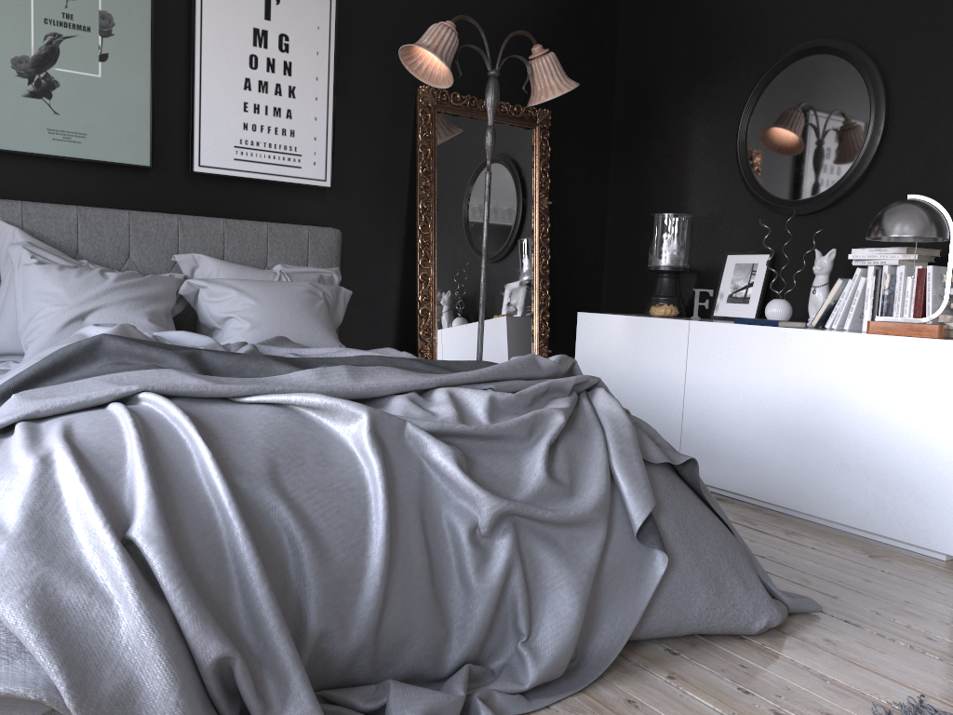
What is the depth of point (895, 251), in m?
3.845
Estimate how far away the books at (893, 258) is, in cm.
384.7
